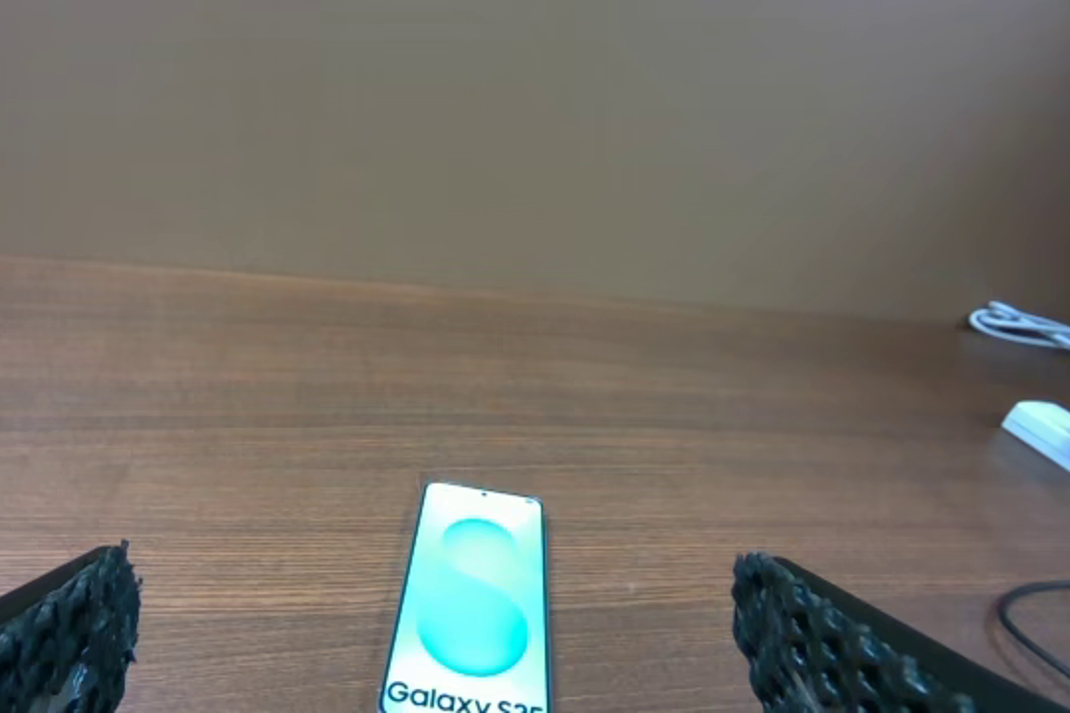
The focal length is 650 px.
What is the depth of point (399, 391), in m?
0.462
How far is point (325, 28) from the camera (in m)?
0.497
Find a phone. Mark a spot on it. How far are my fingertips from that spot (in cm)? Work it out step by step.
Where the fingertips would meet: pixel (442, 586), depth ≈ 9.5 cm
Phone: pixel (468, 664), depth ≈ 27.6 cm
Forward = object depth - fingertip depth = 27.6 - 9.5 = 18.1 cm
Right of the fingertips ≈ 0.9 cm
Down from the fingertips ≈ 9.8 cm
Straight-line distance = sqrt(forward^2 + right^2 + down^2) = sqrt(18.1^2 + 0.9^2 + 9.8^2) = 20.6 cm
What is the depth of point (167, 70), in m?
0.492
